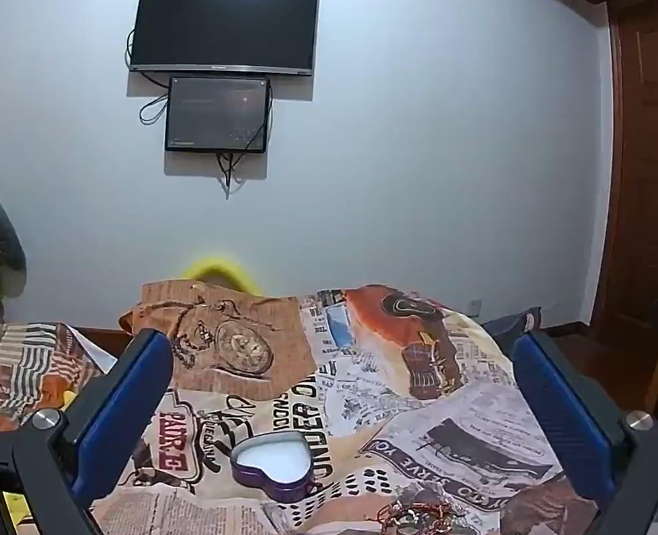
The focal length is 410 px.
Estimate how far from the lens the spot at pixel column 514, row 175 is. Give it in m. Digits only.

1.80

How much distance lies between the spot at pixel column 388, row 528 and the spot at pixel column 148, row 194, point to point (m)? Digits only.

1.49

Looking at this photo, what's the depth of the spot at pixel column 630, row 112 (m)? Digits only.

1.62

What depth would a depth sensor at the camera report for the spot at pixel column 211, row 55 (m)? Digits only.

1.33

Of the spot at pixel column 267, row 120 and the spot at pixel column 388, row 528, which one is farther from the camera?

spot at pixel column 267, row 120

